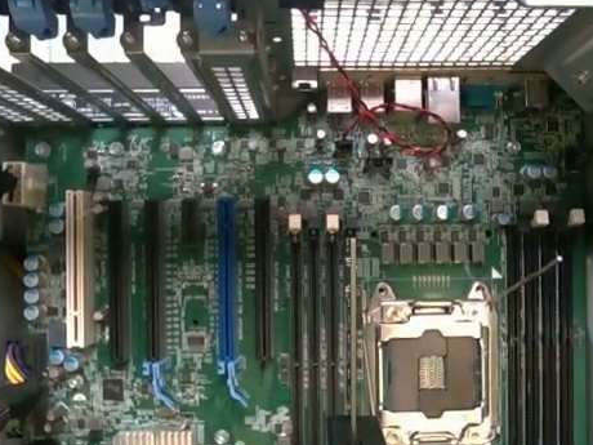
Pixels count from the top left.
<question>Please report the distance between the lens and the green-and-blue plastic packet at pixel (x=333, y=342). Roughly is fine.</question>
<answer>I can't answer that: there isn't a green-and-blue plastic packet in the photo.</answer>
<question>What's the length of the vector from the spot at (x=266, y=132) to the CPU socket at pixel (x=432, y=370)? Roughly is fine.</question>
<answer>167mm</answer>
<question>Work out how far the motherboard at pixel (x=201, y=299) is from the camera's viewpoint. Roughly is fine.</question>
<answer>291mm</answer>
